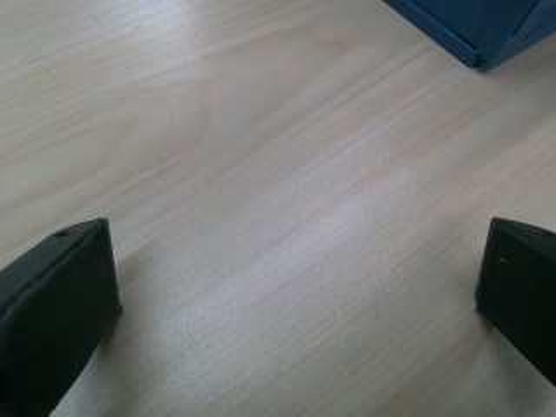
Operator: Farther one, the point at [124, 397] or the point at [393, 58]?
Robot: point at [393, 58]
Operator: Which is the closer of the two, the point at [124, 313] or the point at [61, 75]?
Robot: point at [124, 313]
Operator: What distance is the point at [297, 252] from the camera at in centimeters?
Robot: 10.3
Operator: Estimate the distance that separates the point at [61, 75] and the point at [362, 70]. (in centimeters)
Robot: 10.7
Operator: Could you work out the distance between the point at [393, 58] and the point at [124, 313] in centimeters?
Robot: 12.3
